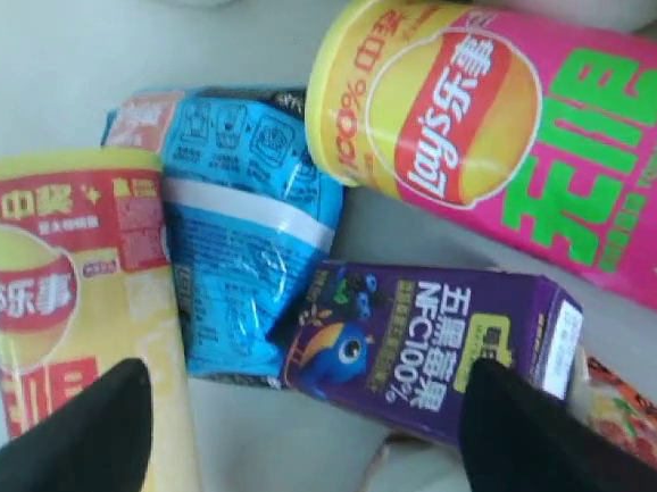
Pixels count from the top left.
For the fingertips to be even with the dark purple carton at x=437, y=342, the arm must advance 4 cm.
Measured along the approach axis, the fingertips are short of the pink chip can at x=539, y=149 by 4 cm.
In this image, the pink chip can sits on the gripper's right.
